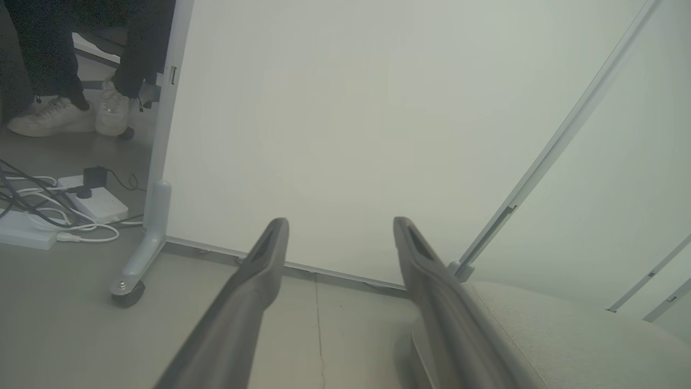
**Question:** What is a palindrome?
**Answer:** A palindrome is a word or phrase that reads the same forwards and backwards.

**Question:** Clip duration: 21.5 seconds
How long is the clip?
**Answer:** 21.5 seconds

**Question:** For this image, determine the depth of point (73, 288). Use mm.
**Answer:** 570

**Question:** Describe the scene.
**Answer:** Two dark gripper fingers point toward a large white panel on a wheeled stand, above a grey floor. On the left are a person's legs in dark trousers and white shoes, with tangled cables and power strips on the floor nearby. A pale, rounded surface is at the lower right.

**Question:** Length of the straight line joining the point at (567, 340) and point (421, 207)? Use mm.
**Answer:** 462

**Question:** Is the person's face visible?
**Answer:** No, only the person's lower body is in view.

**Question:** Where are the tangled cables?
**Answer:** They are on the floor to the left of the white panel.

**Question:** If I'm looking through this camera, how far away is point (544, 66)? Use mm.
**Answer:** 646

